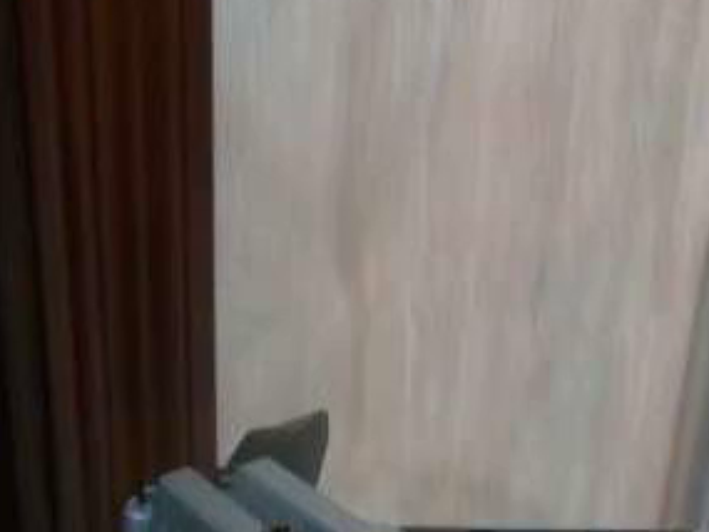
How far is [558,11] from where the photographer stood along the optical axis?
0.440 metres

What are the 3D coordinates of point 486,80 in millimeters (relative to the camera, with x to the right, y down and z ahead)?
(70, -74, 420)

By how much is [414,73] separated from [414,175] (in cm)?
4.1

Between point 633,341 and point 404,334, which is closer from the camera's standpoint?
point 404,334

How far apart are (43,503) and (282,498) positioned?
0.236m

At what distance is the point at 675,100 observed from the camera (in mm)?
546

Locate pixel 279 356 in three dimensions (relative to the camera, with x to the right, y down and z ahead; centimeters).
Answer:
(-3.3, 3.1, 38.9)

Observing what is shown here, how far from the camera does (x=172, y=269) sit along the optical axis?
0.322 m

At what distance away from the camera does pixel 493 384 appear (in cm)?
50.2

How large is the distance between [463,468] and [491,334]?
69mm

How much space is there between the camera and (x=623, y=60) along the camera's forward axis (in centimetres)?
49.2

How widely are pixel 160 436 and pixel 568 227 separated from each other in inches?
10.91

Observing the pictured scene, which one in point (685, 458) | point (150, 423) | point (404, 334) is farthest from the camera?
point (685, 458)

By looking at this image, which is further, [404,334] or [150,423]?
[404,334]

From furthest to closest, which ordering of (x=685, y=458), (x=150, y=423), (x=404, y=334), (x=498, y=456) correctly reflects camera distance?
(x=685, y=458) → (x=498, y=456) → (x=404, y=334) → (x=150, y=423)

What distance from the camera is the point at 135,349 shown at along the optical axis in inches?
12.85

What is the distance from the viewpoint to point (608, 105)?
0.496 meters

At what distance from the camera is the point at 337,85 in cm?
36.3

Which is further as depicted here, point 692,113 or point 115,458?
point 692,113

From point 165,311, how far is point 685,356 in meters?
0.497

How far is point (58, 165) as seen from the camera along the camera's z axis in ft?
0.975

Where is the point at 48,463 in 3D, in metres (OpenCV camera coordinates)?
(-0.116, 0.056, 0.341)

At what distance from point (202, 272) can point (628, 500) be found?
47.2 centimetres
